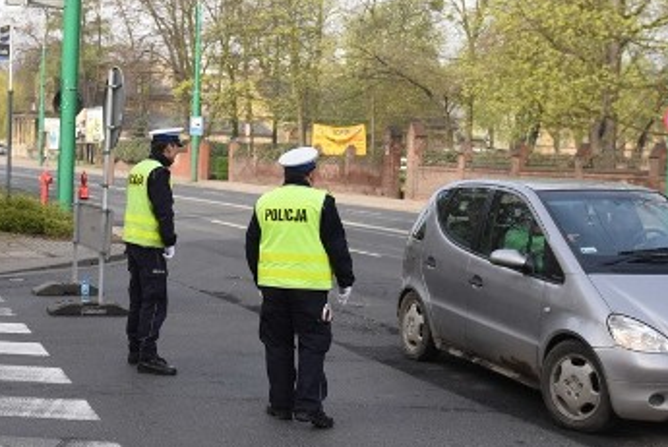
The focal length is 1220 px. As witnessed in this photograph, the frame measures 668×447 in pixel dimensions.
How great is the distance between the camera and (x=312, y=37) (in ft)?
189

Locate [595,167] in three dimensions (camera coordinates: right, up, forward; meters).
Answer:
(8.08, 1.75, 38.06)

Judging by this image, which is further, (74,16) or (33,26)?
(33,26)

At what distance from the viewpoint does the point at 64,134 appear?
20.5m

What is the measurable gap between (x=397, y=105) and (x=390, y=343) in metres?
53.7

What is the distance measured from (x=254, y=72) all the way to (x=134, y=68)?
6.76 metres

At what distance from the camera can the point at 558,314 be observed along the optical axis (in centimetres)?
771

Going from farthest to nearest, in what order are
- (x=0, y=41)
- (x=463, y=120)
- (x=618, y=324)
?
(x=463, y=120)
(x=0, y=41)
(x=618, y=324)

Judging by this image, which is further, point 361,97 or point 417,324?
point 361,97

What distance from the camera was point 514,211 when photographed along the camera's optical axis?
855cm

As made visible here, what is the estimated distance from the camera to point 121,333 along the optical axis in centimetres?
1078

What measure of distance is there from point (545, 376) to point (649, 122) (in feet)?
144

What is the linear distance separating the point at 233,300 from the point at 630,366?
7.35m

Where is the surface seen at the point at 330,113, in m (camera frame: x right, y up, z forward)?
(-0.23, 5.99, 66.13)

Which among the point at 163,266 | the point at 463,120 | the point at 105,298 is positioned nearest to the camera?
the point at 163,266

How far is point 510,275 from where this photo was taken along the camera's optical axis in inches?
327

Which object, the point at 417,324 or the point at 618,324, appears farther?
the point at 417,324

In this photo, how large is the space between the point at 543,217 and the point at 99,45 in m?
59.4

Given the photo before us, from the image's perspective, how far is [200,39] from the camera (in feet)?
190

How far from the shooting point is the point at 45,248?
18741 millimetres

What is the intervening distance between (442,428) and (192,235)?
1686cm

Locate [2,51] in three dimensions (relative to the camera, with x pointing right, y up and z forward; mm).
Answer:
(-5643, 2938, 20571)

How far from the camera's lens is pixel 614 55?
3771 cm
